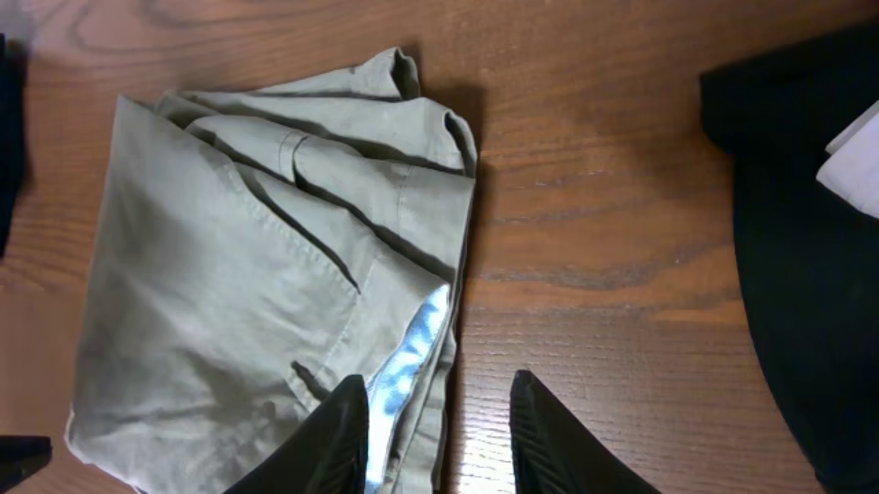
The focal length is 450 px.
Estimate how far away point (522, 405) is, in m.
0.08
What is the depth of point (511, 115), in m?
0.24
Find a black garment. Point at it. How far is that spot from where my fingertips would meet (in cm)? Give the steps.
Where the fingertips would meet: pixel (434, 408), depth ≈ 9.5 cm
Black garment: pixel (783, 100), depth ≈ 17.3 cm
Forward = object depth - fingertip depth = 17.3 - 9.5 = 7.8 cm
Right of the fingertips ≈ 13.7 cm
Down from the fingertips ≈ -9.2 cm
Distance = √(forward² + right² + down²) = √(7.8² + 13.7² + (-9.2)²) = 18.3 cm
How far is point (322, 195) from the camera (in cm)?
27.6
